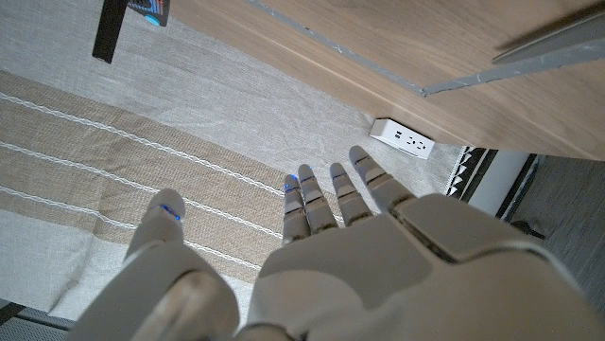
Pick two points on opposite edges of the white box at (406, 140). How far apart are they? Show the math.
Actual size: about 15.3 cm
Opposite edges: (373, 125), (431, 151)
Size in the image = sqrt((431 - 373)^2 + (151 - 125)^2) = 64 px
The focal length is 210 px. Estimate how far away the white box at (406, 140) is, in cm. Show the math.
Distance from the camera = focal length * actual size / size in the image = 210 * 15.3 / 64 = 50.2 cm
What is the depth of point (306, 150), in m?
0.570
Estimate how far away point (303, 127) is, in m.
0.560
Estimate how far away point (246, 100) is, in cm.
53.7
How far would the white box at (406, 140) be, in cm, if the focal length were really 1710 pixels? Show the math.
Distance from the camera = focal length * actual size / size in the image = 1710 * 15.3 / 64 = 408.8 cm
